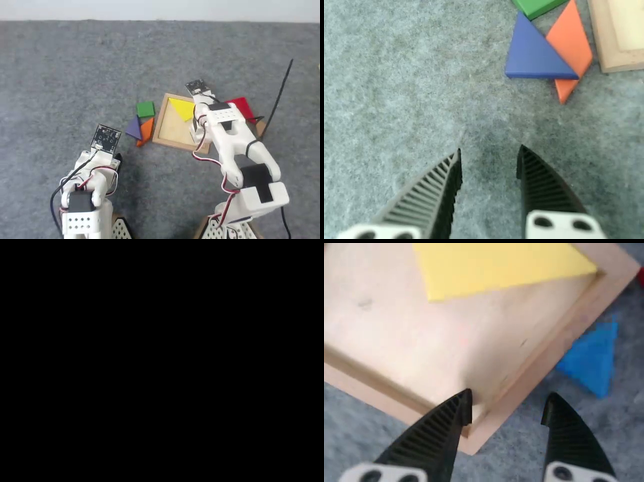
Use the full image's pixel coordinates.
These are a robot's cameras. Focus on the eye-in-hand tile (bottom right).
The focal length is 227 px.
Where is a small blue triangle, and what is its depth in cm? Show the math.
Pixel: (591, 360)
Opposite edges: (580, 382), (617, 326)
Span in the image = √((617 - 580)² + (382 - 326)²) = 67 px
Actual span ≈ 3.1 cm
Depth = focal length × actual span / span in the image = 227 × 3.1 / 67 = 10.5 cm
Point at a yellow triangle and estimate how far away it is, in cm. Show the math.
Pixel: (493, 265)
Opposite edges: (421, 272), (594, 272)
Span in the image = 594 - 421 = 173 px
Actual span ≈ 7.3 cm
Depth = focal length × actual span / span in the image = 227 × 7.3 / 173 = 9.6 cm
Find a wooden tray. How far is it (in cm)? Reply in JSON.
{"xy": [540, 374], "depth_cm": 11.0}
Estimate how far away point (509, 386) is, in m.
0.11
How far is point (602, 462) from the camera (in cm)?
7.8
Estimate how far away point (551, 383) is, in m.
0.12
